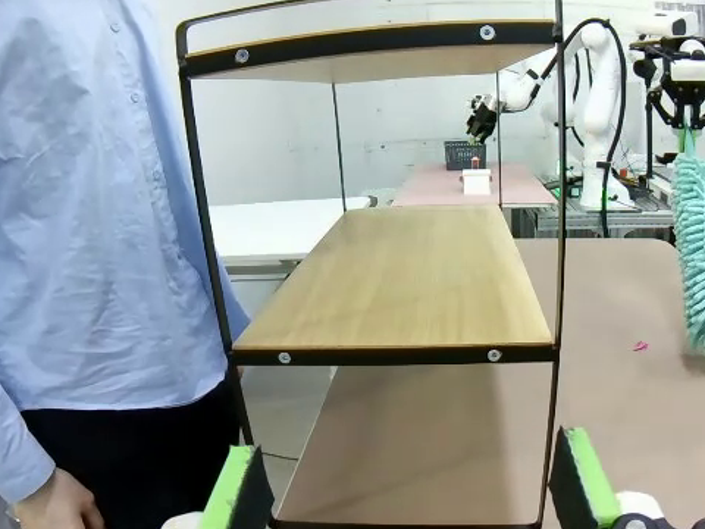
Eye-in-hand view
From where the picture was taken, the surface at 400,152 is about 11.4 ft away.
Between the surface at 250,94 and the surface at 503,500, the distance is 9.2 ft.
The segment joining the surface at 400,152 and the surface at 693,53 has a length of 9.8 ft.
